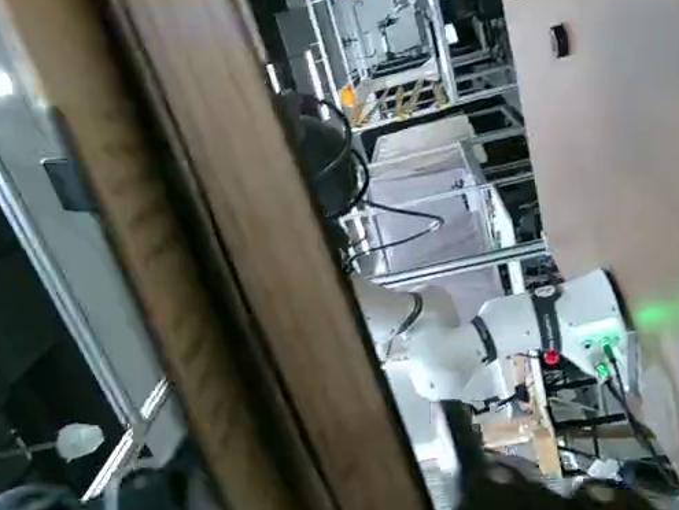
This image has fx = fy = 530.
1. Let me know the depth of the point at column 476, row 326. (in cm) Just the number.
93.8
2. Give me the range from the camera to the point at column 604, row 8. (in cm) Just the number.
67.6
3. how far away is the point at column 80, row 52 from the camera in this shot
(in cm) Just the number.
9.1
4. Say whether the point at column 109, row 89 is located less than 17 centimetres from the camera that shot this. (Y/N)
Y
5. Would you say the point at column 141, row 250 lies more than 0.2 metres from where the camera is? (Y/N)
N
